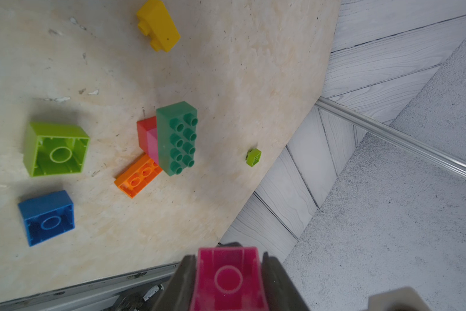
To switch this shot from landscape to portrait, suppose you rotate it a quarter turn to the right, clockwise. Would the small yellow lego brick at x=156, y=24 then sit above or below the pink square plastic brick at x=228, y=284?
Above.

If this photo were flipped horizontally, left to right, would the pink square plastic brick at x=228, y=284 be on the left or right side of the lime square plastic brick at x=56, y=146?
Left.

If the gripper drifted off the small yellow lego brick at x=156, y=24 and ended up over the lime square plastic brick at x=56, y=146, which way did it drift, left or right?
Left.

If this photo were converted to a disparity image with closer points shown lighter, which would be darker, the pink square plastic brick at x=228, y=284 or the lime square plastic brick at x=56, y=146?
The lime square plastic brick.

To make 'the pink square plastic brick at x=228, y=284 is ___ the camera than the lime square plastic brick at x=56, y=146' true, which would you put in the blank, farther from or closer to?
Closer to.

